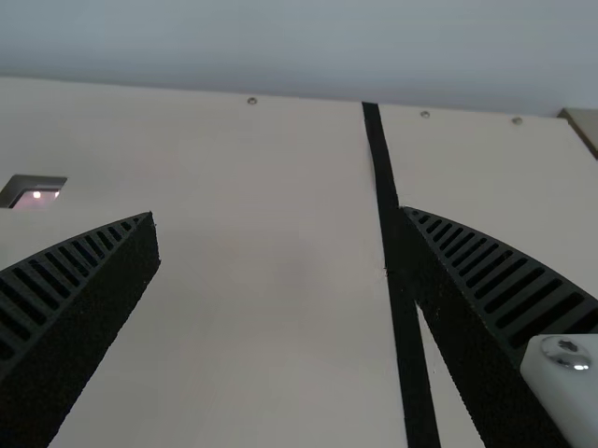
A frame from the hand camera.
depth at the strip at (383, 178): 18 inches
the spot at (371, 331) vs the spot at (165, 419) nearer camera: The spot at (165, 419)
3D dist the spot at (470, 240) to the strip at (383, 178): 14 inches
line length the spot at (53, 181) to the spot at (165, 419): 12 inches
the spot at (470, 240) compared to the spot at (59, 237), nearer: The spot at (470, 240)
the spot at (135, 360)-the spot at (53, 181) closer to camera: The spot at (135, 360)
